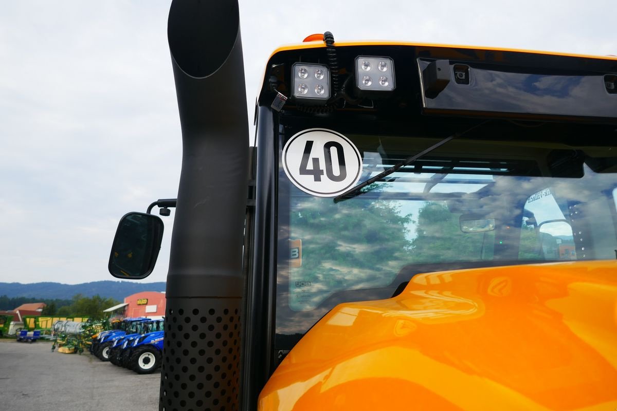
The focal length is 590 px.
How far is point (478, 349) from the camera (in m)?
0.938
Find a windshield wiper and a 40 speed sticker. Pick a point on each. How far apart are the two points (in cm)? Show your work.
Windshield wiper: pixel (398, 166), depth ~ 151.2 cm
40 speed sticker: pixel (321, 162), depth ~ 148.2 cm
Offset across the image ~ 19.8 cm
Depth offset = 151.2 - 148.2 = 3.0 cm
Straight-line distance = sqrt(offset across the image**2 + depth offset**2) = sqrt(19.8**2 + 3.0**2) = 20.0 cm
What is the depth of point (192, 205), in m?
1.227
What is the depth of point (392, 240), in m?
1.471
